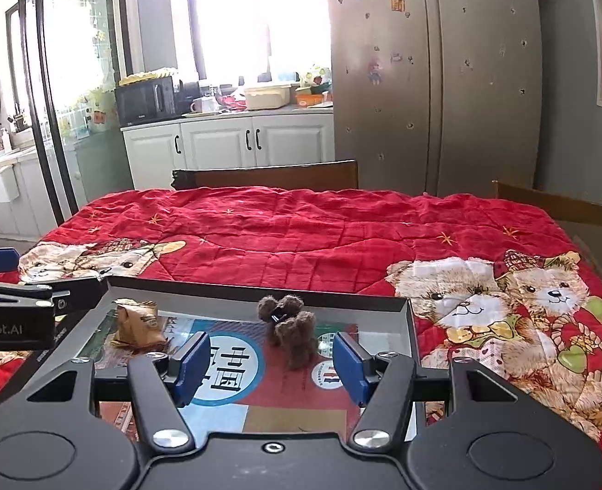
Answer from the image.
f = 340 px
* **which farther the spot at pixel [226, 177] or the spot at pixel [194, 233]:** The spot at pixel [226, 177]
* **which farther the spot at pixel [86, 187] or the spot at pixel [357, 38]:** The spot at pixel [86, 187]
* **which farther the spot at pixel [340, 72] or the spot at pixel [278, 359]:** The spot at pixel [340, 72]
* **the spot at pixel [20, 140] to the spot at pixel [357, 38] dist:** 335.8 cm
